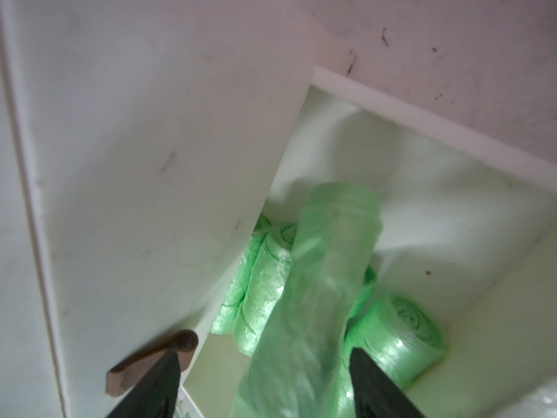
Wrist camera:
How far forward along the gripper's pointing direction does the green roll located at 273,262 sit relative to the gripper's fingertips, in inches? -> 2.7
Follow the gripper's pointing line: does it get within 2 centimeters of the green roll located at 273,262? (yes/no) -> yes
